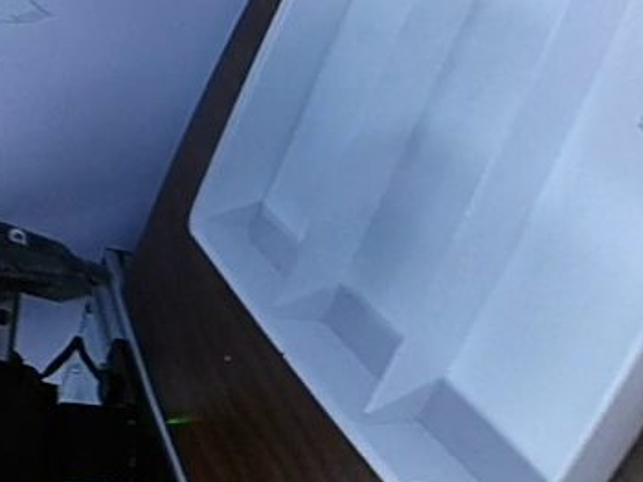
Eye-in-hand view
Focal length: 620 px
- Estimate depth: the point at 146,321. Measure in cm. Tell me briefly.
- In camera coordinates, the point at 146,321 has a depth of 51 cm.
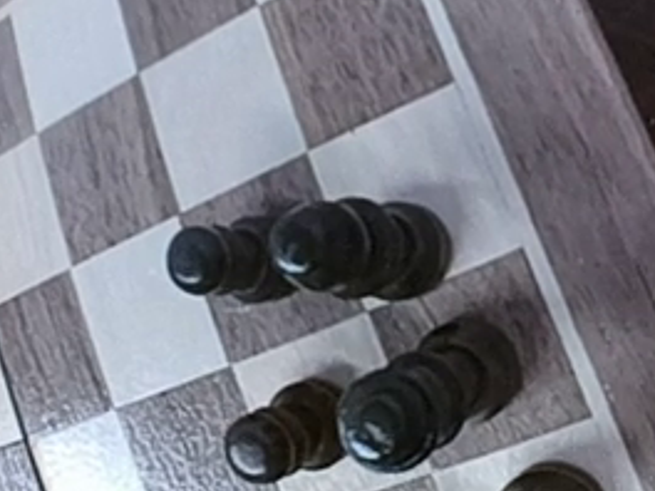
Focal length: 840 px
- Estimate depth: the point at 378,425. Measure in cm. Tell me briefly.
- In camera coordinates, the point at 378,425 has a depth of 10 cm.
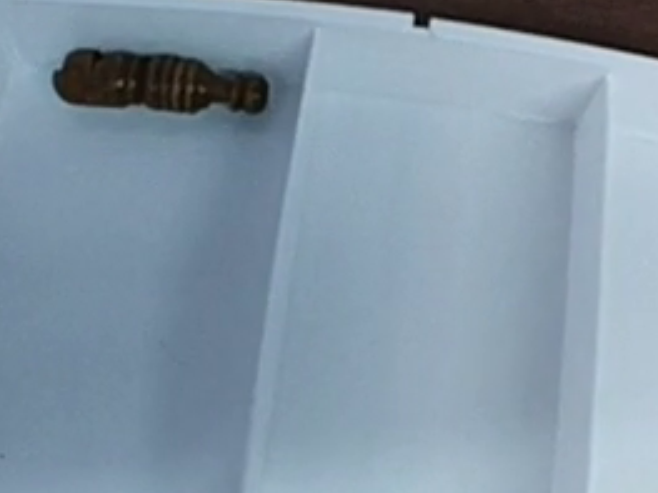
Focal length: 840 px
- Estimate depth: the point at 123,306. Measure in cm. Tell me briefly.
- In camera coordinates, the point at 123,306 has a depth of 23 cm.
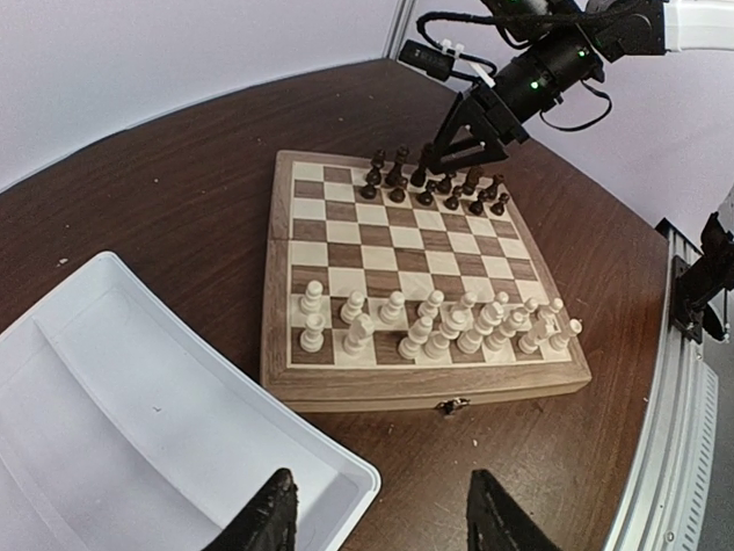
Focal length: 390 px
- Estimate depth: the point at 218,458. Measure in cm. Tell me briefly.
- In camera coordinates, the point at 218,458 has a depth of 23 cm.
